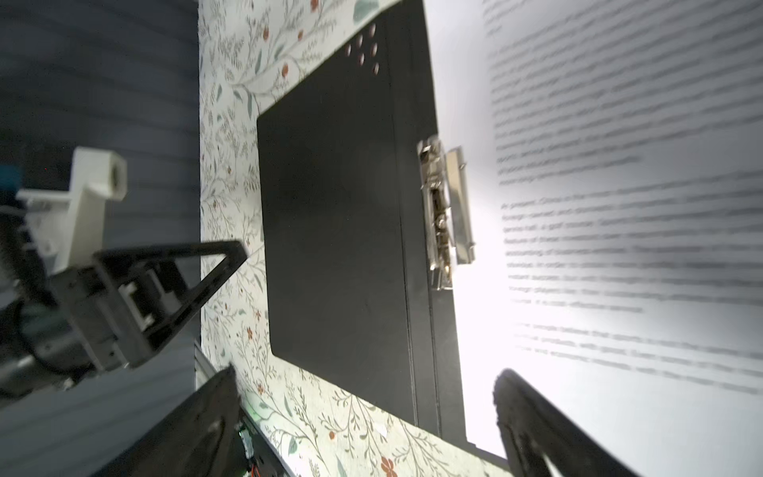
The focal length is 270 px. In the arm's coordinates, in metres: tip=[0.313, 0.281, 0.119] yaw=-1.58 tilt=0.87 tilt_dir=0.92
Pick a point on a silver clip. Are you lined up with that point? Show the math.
Silver clip: at (448, 211)
Where the gripper would land if lowered vertically: (478, 317)
Error right in the picture ≈ -0.020 m
Error up in the picture ≈ 0.065 m
Picture right, in the arm's axes = (cos(yaw), sin(yaw)) = (cos(-1.58), sin(-1.58)) = (-0.009, -1.000)
Picture up, in the arm's axes = (-sin(yaw), cos(yaw)) = (1.000, -0.009)
Move = error right × picture right + error up × picture up = -0.020 × (-0.009, -1.000) + 0.065 × (1.000, -0.009) = (0.065, 0.019) m
Target = tip + move = (0.313, 0.281) + (0.065, 0.019) = (0.378, 0.300) m
Distance to move = √(0.065² + 0.019²) = 0.068 m
Lined up (within 0.02 m)? 0.068 ≥ 0.02, so no
